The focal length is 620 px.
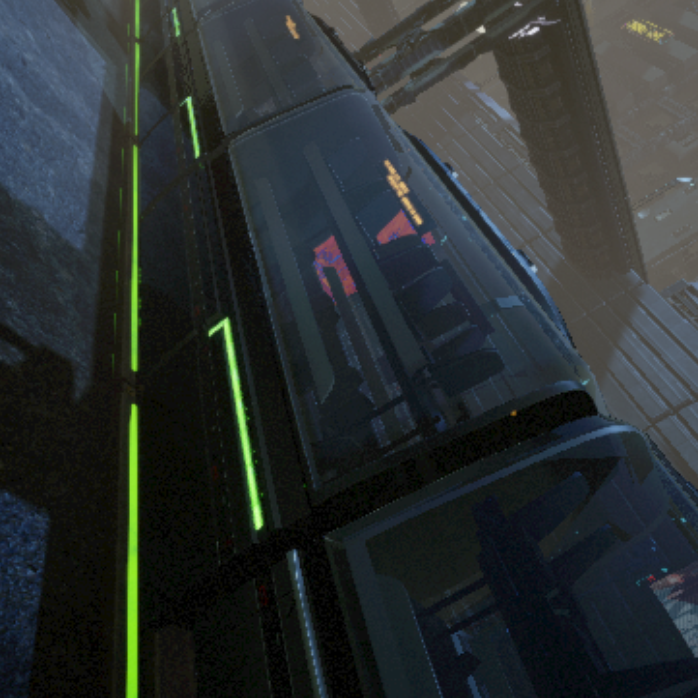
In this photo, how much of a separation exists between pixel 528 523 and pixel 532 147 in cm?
2189

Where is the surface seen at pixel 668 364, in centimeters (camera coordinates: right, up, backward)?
(1249, -60, -2340)

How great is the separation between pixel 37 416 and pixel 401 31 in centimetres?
1838

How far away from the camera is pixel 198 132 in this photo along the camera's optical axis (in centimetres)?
1260

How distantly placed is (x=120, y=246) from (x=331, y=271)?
463 centimetres

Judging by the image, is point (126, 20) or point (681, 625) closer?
point (681, 625)

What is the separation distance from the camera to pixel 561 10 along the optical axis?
19.4 metres

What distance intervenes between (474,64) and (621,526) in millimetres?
62964

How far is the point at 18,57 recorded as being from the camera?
14091 millimetres

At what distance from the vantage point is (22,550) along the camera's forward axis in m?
6.87

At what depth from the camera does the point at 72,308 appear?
409 inches

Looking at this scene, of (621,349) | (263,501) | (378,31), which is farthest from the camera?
(378,31)

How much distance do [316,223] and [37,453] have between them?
22.9ft

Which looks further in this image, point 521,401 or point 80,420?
point 80,420

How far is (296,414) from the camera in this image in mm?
6464

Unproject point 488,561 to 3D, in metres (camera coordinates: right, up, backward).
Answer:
(1.27, -1.92, -5.55)

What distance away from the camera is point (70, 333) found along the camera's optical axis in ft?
32.6

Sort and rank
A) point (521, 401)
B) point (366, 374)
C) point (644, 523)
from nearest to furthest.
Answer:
1. point (521, 401)
2. point (366, 374)
3. point (644, 523)

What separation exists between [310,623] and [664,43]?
59.5 meters

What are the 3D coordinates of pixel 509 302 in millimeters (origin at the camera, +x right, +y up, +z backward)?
(3515, 1009, -13230)

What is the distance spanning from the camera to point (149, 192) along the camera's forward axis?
1251 cm

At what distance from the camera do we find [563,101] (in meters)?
21.2
